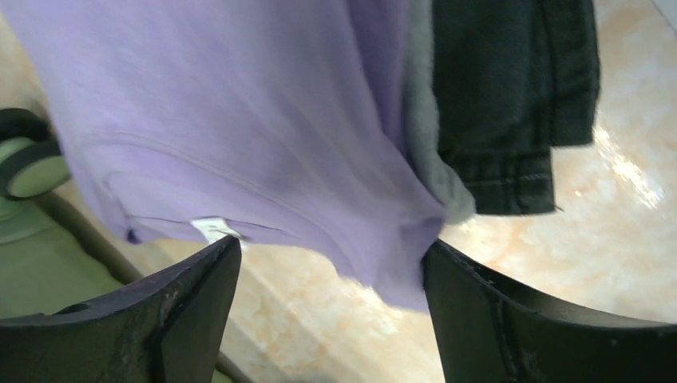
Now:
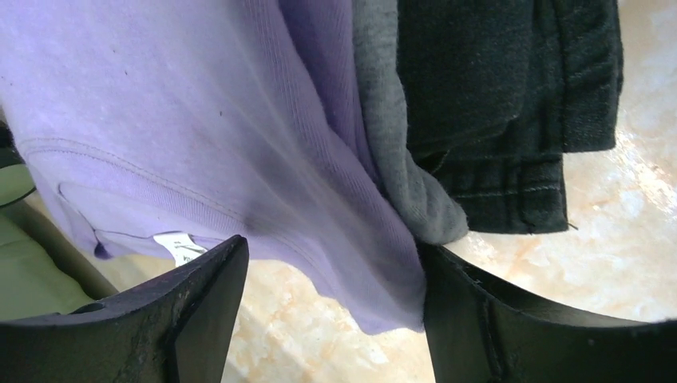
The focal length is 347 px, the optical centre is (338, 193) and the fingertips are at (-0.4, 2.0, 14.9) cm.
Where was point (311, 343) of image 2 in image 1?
[328, 318]
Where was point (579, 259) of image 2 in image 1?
[564, 237]
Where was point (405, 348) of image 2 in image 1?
[413, 319]
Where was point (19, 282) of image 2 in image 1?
[56, 265]
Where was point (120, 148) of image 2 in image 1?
[179, 142]
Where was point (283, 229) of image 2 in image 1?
[316, 212]
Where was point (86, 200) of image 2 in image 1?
[131, 188]
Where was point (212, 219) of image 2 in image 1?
[254, 203]
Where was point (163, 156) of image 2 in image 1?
[219, 149]
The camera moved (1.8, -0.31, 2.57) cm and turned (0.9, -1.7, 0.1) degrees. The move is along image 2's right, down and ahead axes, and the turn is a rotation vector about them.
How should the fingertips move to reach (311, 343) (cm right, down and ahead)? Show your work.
Same point in image 1: (328, 318)
Lens distortion: small
Corrected for the turn = (328, 318) rotated by (-0.9, 1.7, -0.1) degrees = (338, 324)
Shift in x = 338 - 311 = 27 px
Pixels from centre = 338 - 338 = 0 px
Depth = (focal length · move right - pixels from centre · move ahead) / shift = (347 · 1.8 - 0 · 2.57) / 27 = (624.6 - 0) / 27 = 624.6 / 27 = 23.1 cm
Right of the camera = (x - centre x) · depth / focal length = (311 - 338) · 23.1 / 347 = -1.8 cm
Down from the camera = (y - centre y) · depth / focal length = (343 - 193) · 23.1 / 347 = 10.0 cm
From the fingertips = (right, down, depth) - fingertips = (-1.8, 10.0, 23.1) - (-0.4, 2.0, 14.9) = (-1.4, 8.0, 8.2) cm
Between the fingers? no
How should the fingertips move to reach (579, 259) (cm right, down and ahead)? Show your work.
Same point in image 1: (564, 237)
Lens distortion: small
Corrected for the turn = (564, 237) rotated by (-0.9, 1.7, -0.1) degrees = (580, 243)
Shift in y = 243 - 259 = -16 px
Pixels from centre = 243 - 193 = 50 px
Depth = (focal length · move down - pixels from centre · move ahead) / shift = (347 · (-0.31) - 50 · 2.57) / (-16) = (-107.57 - 128.5) / (-16) = -236.07 / (-16) = 14.8 cm
Right of the camera = (x - centre x) · depth / focal length = (579 - 338) · 14.8 / 347 = 10.3 cm
Down from the camera = (y - centre y) · depth / focal length = (259 - 193) · 14.8 / 347 = 2.8 cm
From the fingertips = (right, down, depth) - fingertips = (10.3, 2.8, 14.8) - (-0.4, 2.0, 14.9) = (10.7, 0.8, -0.1) cm
Between the fingers? no
